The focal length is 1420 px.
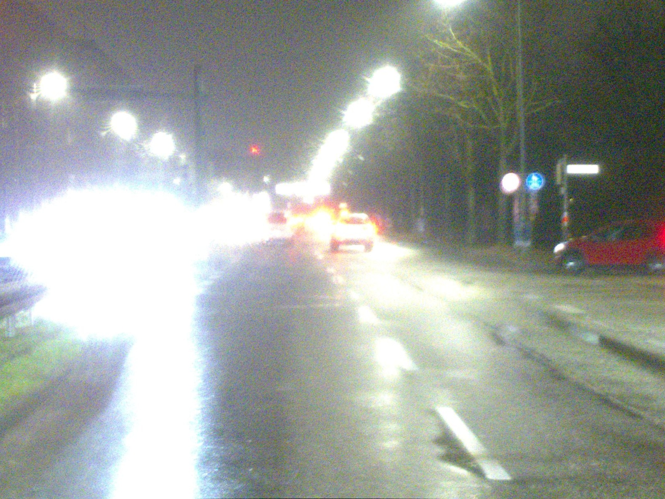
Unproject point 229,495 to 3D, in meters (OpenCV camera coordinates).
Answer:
(-0.58, 1.38, 8.03)

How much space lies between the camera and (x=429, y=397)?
12.4 meters

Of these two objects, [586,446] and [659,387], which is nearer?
[586,446]

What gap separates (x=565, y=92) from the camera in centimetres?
5677

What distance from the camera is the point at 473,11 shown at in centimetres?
5632

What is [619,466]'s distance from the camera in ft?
30.2

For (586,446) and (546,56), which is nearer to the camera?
(586,446)

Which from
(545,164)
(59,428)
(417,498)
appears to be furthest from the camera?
(545,164)

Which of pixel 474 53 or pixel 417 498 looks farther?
pixel 474 53

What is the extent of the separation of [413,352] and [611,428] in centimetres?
553

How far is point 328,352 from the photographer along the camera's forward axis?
647 inches

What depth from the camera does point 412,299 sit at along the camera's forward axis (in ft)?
82.7

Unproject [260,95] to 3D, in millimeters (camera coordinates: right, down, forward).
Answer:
(-2123, -4526, 42154)

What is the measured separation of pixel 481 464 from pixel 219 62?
3356cm

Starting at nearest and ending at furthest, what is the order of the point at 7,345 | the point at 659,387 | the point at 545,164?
1. the point at 659,387
2. the point at 7,345
3. the point at 545,164

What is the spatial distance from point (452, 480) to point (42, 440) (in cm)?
308

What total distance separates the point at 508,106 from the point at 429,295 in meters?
32.0

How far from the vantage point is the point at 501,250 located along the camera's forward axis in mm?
55990

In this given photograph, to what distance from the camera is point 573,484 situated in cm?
842

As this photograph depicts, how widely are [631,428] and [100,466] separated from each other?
410 cm

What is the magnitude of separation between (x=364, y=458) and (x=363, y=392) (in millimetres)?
3303

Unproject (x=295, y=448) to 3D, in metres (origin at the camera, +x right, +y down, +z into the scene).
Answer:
(-0.25, 1.33, 9.60)

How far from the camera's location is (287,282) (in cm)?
4224
